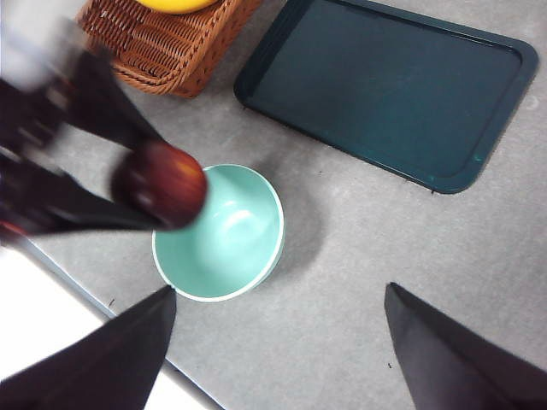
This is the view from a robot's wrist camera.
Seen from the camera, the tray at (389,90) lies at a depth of 38 centimetres.
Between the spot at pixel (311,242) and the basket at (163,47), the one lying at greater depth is the basket at (163,47).
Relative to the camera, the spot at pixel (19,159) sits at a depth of 18 centimetres.
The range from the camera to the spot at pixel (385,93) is 38 centimetres.
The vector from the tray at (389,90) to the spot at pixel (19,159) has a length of 32 centimetres.
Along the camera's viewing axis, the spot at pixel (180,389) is 35 centimetres out.
